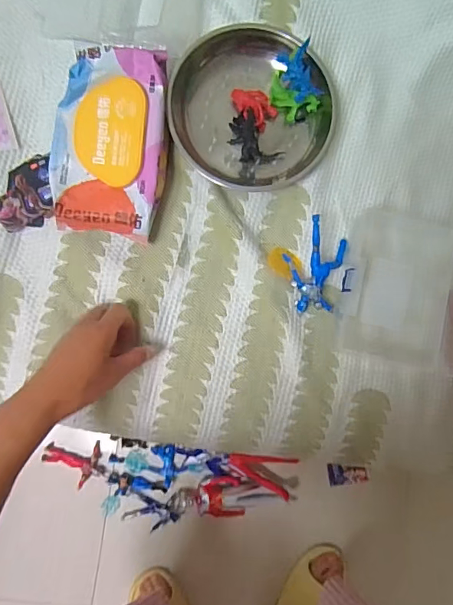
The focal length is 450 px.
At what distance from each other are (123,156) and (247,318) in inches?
8.59

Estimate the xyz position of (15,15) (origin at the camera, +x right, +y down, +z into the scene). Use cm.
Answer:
(-23.7, -32.4, 52.7)

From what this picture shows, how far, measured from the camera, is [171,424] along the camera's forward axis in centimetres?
52.9

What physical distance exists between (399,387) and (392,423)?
0.152 ft

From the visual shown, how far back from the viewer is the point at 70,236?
0.52 m

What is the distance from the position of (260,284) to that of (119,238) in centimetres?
17.0

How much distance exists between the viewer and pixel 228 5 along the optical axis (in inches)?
21.00

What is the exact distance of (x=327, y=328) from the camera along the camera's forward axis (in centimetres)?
51.8

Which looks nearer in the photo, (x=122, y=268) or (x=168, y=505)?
(x=122, y=268)

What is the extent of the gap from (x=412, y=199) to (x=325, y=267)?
0.496 feet

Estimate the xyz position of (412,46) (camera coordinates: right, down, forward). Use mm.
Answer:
(222, -304, 522)

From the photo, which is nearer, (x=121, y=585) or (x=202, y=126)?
(x=202, y=126)

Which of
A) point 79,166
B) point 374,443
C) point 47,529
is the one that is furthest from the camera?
point 47,529

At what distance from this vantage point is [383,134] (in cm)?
53.8

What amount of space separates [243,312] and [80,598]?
2.330ft

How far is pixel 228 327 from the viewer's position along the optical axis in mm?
519

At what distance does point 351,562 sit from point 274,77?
0.89 m

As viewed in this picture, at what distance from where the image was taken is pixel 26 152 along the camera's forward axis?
53.3 cm

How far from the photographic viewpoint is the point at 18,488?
0.86m

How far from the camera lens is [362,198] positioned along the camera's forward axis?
0.54 meters

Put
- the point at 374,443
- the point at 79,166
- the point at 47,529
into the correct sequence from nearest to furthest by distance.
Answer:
the point at 79,166
the point at 374,443
the point at 47,529

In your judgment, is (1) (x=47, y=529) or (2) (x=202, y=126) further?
(1) (x=47, y=529)

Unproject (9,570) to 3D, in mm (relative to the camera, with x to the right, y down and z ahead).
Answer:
(-385, 478, 839)
